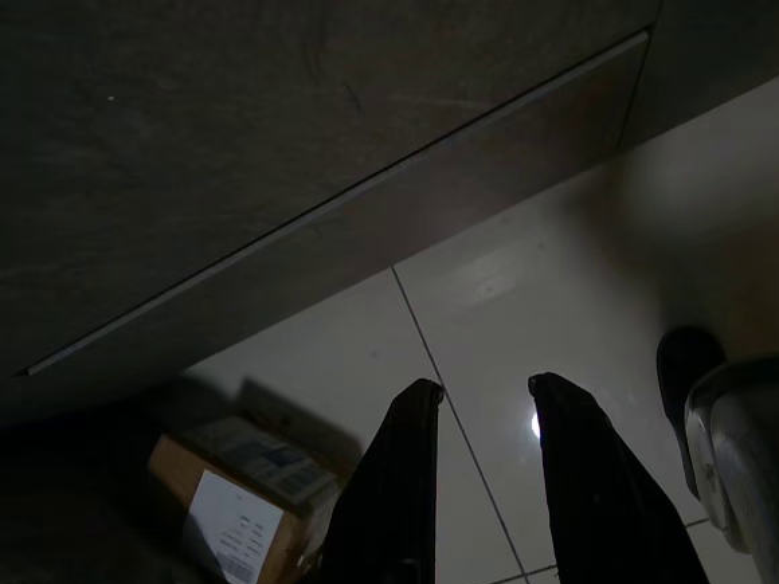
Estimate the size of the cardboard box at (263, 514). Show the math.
True span: about 22.3 cm
Opposite edges: (184, 431), (311, 564)
Span in pixels = sqrt((311 - 184)^2 + (564 - 431)^2) = 184 px
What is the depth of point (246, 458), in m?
0.632
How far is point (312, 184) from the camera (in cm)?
30.8
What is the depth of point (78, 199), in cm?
22.7
